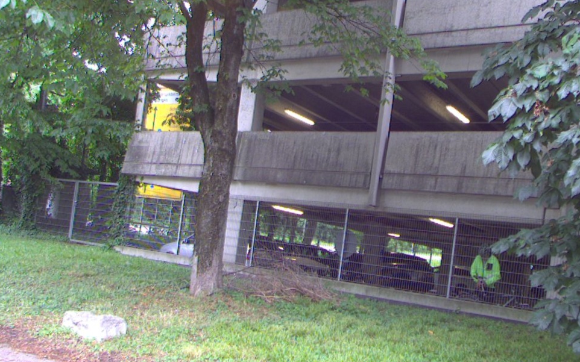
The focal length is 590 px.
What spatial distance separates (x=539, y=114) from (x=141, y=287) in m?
7.29

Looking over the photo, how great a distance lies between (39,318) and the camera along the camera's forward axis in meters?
7.14

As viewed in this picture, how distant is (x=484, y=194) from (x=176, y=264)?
815 cm

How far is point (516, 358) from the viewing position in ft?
21.4

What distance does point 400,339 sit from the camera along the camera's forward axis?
6904mm

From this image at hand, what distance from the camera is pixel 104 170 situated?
2500cm

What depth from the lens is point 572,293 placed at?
466cm

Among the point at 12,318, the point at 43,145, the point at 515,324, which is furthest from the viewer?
the point at 43,145

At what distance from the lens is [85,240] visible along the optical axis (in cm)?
2024

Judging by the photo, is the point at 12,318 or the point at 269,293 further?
the point at 269,293

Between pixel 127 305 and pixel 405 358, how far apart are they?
4.00 meters

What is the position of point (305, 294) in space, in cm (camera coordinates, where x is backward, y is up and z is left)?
(-933, -174, -26)

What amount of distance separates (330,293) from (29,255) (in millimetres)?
6668

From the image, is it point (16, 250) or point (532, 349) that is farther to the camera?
point (16, 250)

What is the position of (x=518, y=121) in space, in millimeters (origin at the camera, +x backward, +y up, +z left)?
(-4322, 420, -1676)

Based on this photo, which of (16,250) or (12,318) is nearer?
(12,318)

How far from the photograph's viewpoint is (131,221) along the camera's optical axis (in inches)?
682

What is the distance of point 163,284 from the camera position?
1035cm

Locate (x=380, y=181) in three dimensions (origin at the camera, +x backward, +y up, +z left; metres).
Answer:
(-12.59, -0.02, -1.94)

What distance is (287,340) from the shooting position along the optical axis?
6.55m

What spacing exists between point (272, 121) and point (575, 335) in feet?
56.6

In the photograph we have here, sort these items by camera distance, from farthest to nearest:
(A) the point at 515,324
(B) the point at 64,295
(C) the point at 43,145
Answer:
(C) the point at 43,145 > (A) the point at 515,324 > (B) the point at 64,295

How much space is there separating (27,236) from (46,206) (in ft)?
16.0
